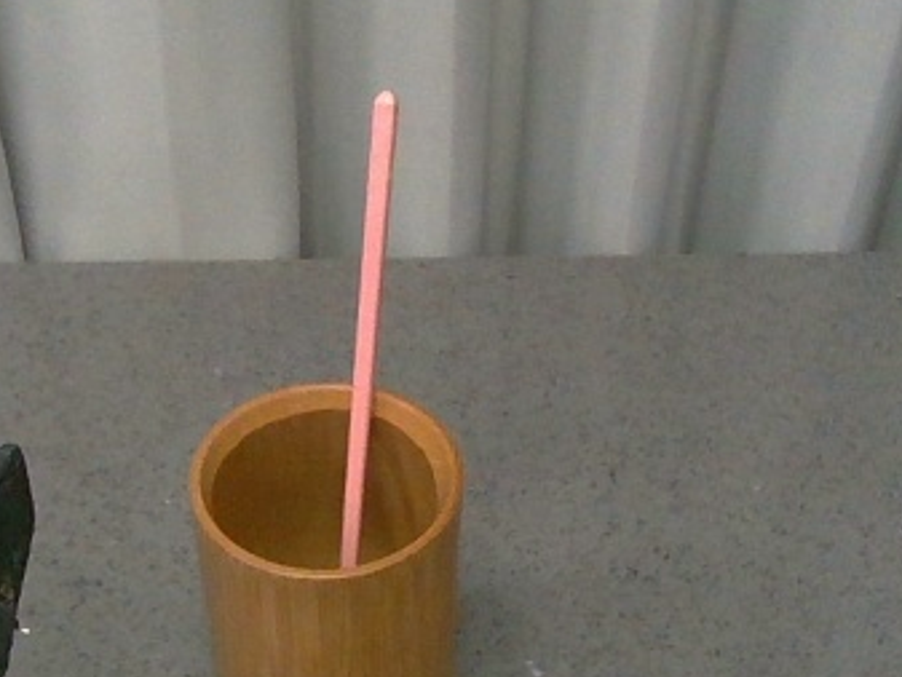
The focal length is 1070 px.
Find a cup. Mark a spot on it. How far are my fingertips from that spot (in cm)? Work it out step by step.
Where the fingertips would meet: at (446, 474), depth ≈ 10.0 cm
Cup: at (335, 662), depth ≈ 29.8 cm
Forward = object depth - fingertip depth = 29.8 - 10.0 = 19.8 cm
Right of the fingertips ≈ -1.5 cm
Down from the fingertips ≈ 9.7 cm
Distance = √(forward² + right² + down²) = √(19.8² + (-1.5)² + 9.7²) = 22.1 cm
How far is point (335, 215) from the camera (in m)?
0.683
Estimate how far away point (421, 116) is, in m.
0.622
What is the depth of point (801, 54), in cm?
62.8
